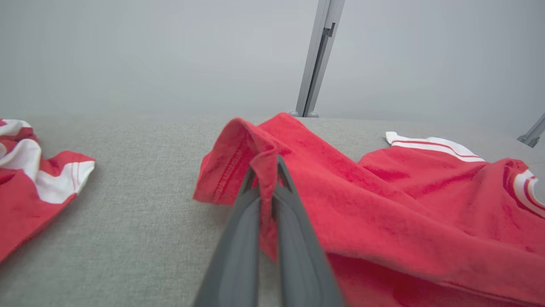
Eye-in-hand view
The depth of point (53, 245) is 143 mm.
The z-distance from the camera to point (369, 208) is 143 mm.
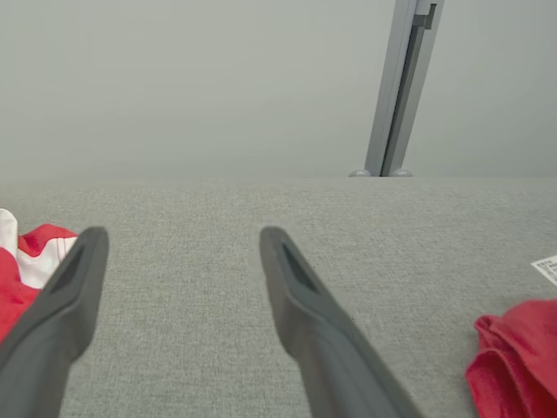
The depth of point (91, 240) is 87 mm.
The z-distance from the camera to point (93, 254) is 84 mm.
